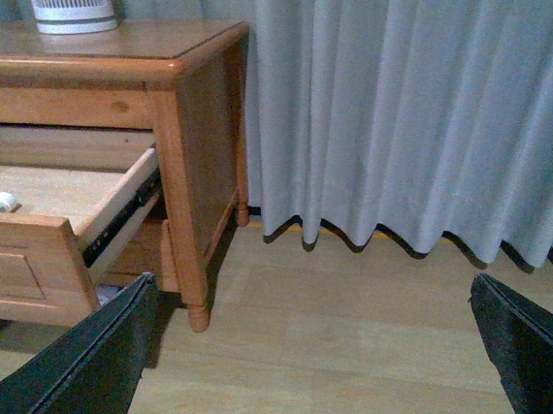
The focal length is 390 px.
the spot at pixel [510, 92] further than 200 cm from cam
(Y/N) N
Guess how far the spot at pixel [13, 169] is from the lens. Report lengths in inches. About 23.5 in.
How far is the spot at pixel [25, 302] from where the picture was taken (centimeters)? It's about 38.7 cm away.
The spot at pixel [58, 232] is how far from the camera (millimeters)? Estimated at 328 mm.
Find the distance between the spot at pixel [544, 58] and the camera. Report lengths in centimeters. Somewhere near 66.4 cm.
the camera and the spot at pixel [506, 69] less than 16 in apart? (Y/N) N
